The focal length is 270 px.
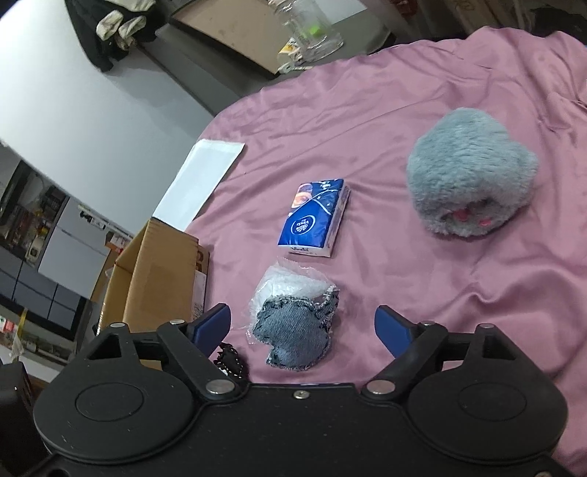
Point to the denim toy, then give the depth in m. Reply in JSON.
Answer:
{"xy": [293, 339], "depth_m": 0.176}

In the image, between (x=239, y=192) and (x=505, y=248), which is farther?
(x=239, y=192)

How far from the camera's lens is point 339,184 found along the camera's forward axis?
0.794 feet

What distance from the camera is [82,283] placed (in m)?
2.00

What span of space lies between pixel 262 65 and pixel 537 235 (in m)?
0.79

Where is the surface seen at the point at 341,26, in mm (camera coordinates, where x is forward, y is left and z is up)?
(647, -123, 667)

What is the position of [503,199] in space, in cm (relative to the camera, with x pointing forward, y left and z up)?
(13.6, -12.7, 2.7)

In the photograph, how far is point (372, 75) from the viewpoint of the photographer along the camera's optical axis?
1.051ft

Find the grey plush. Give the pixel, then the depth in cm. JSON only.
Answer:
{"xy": [471, 183], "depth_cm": 13.3}

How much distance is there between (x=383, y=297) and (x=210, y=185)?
0.39 meters

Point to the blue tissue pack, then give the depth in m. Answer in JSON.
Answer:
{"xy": [315, 218], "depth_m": 0.235}

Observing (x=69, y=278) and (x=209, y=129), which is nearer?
(x=209, y=129)

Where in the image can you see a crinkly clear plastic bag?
(290, 284)

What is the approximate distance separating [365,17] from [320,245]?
0.78m

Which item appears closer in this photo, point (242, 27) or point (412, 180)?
point (412, 180)

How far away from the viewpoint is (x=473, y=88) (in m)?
0.23

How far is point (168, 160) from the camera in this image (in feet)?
4.76

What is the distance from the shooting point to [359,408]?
0.05 metres

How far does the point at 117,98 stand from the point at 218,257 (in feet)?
4.84

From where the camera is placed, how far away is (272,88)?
51.6cm

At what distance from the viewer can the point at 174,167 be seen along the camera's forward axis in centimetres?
148.6
